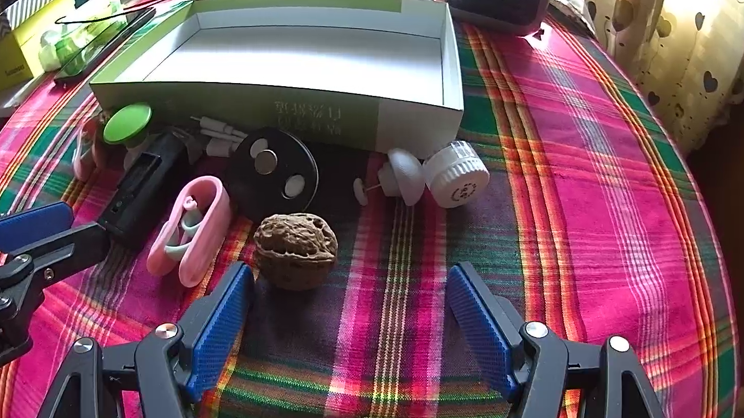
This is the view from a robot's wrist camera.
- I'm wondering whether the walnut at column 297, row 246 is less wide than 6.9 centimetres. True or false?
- true
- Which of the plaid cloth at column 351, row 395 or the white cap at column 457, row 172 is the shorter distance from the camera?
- the plaid cloth
